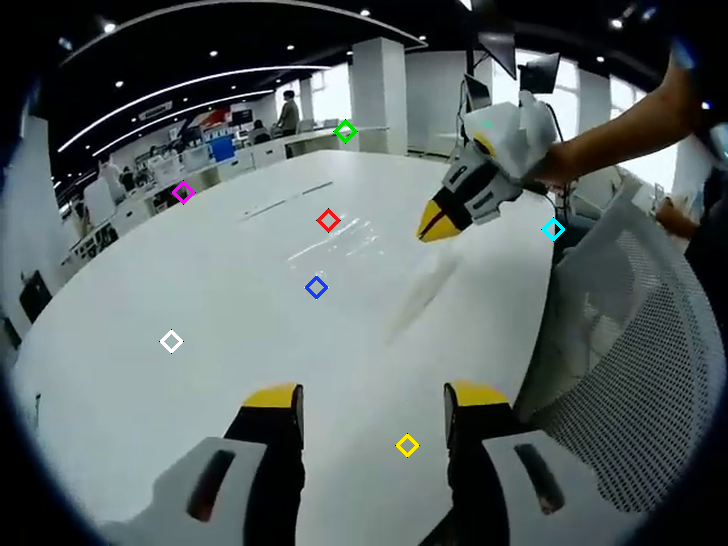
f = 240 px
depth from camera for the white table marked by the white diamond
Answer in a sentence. From where the picture was taken, the white table marked by the white diamond is about 22.0 centimetres away.
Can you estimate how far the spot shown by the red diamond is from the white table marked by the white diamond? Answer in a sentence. In the real scene, the white table marked by the white diamond and the spot shown by the red diamond are separated by 34.7 centimetres, point to point.
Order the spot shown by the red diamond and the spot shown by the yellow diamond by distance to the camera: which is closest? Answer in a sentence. Comparing the spot shown by the red diamond and the spot shown by the yellow diamond, the smaller distance from the camera belongs to the spot shown by the yellow diamond.
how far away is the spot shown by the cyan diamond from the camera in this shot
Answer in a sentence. Measured from the camera, the spot shown by the cyan diamond is 40.6 centimetres away.
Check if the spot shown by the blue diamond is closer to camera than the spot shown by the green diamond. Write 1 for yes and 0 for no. 1
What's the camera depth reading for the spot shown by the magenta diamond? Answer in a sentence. Along the camera's viewing axis, the spot shown by the magenta diamond is 318.1 centimetres out.
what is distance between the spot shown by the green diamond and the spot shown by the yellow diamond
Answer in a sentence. The spot shown by the green diamond and the spot shown by the yellow diamond sit about 333.3 centimetres from each other.
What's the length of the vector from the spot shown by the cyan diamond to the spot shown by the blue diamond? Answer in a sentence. The distance from the spot shown by the cyan diamond to the spot shown by the blue diamond is 49.1 centimetres.
